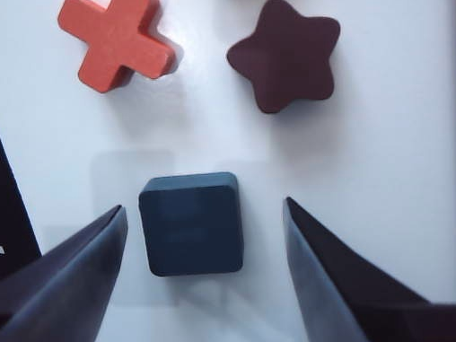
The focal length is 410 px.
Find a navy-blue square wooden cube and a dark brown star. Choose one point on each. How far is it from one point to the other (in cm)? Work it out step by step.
Navy-blue square wooden cube: pixel (191, 211), depth ≈ 13.8 cm
Dark brown star: pixel (283, 58), depth ≈ 12.5 cm
Gap in the image plane ≈ 5.7 cm
Depth gap = 13.8 - 12.5 = 1.3 cm
Distance = √(gap in the image plane² + depth gap²) = √(5.7² + 1.3²) = 5.8 cm
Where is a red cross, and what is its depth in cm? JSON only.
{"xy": [121, 45], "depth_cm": 12.7}
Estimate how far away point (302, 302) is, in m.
0.077
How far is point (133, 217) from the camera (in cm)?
15.8
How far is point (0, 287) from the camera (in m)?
0.073
